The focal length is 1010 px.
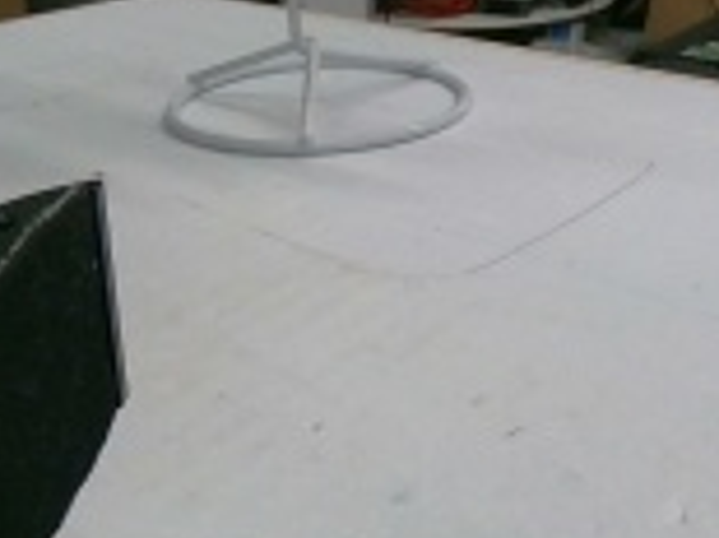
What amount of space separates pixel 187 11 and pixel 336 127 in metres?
0.281

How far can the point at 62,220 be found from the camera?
92 mm

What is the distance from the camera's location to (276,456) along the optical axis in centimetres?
22.7

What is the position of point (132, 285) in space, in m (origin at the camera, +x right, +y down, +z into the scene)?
(-0.067, 0.004, 0.305)

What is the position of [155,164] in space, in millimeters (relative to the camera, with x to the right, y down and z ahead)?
(-79, -41, 399)

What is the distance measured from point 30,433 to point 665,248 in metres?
0.255

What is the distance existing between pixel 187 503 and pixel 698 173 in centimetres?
23.3

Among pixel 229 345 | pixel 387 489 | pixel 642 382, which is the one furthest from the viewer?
pixel 229 345

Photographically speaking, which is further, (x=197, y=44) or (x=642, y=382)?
(x=197, y=44)

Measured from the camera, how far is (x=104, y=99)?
48.8 centimetres

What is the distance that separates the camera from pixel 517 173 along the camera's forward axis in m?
0.372

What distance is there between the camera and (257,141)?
410 mm

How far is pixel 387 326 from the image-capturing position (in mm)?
276

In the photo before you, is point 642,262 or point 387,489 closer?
point 387,489

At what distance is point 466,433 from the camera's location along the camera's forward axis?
0.752 feet

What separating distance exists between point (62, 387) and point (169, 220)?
262mm

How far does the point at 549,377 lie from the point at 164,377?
3.77 inches

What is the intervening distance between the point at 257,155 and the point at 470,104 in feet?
0.334

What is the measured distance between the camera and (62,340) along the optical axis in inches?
3.65

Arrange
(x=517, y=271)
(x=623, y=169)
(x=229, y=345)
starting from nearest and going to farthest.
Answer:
(x=229, y=345) < (x=517, y=271) < (x=623, y=169)

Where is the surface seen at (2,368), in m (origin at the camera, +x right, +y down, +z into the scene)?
(-0.028, 0.008, 0.081)

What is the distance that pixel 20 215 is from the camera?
3.56 inches

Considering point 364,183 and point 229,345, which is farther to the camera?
point 364,183
